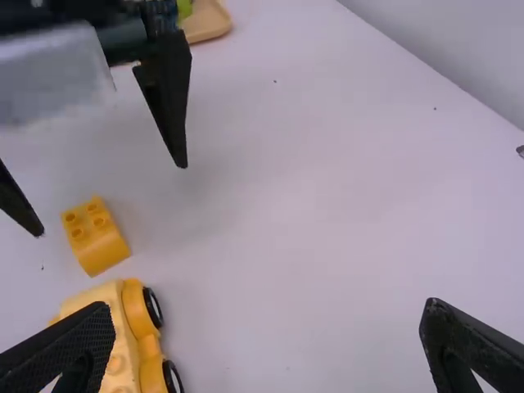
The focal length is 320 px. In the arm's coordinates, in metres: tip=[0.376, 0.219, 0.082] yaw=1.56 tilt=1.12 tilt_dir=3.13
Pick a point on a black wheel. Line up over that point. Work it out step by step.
Black wheel: pixel (151, 302)
Going straight down, the gripper lands at: (267, 383)
Error right in the picture ≈ -0.070 m
Error up in the picture ≈ 0.040 m
Picture right, in the arm's axes = (cos(yaw), sin(yaw)) = (cos(1.56), sin(1.56)) = (0.011, 1.000)
Picture up, in the arm's axes = (-sin(yaw), cos(yaw)) = (-1.000, 0.011)
Move = error right * picture right + error up * picture up = -0.070 * (0.011, 1.000) + 0.040 * (-1.000, 0.011) = (-0.041, -0.070) m
Goal = tip + move = (0.376, 0.219) + (-0.041, -0.070) = (0.335, 0.149) m
Length of the move = sqrt((-0.041)^2 + (-0.070)^2) = 0.081 m
Lined up before the move (within 0.02 m)? 0.081 >= 0.02, so no
